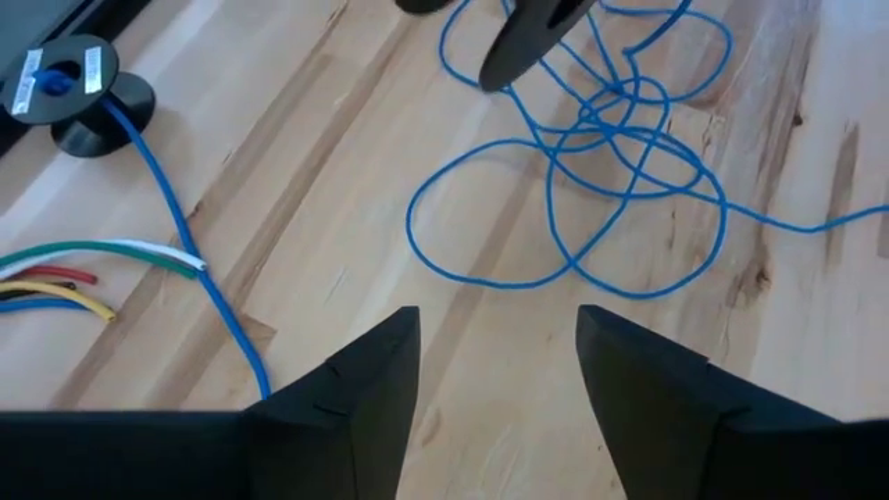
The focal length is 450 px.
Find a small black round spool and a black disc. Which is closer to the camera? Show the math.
Small black round spool: at (90, 136), depth ≈ 27.9 cm
Black disc: at (514, 50), depth ≈ 9.4 cm
Compare the depths: 9.4 < 27.9
Closer: black disc
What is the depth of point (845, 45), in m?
0.281
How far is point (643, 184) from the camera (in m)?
0.252
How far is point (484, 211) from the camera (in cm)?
25.1
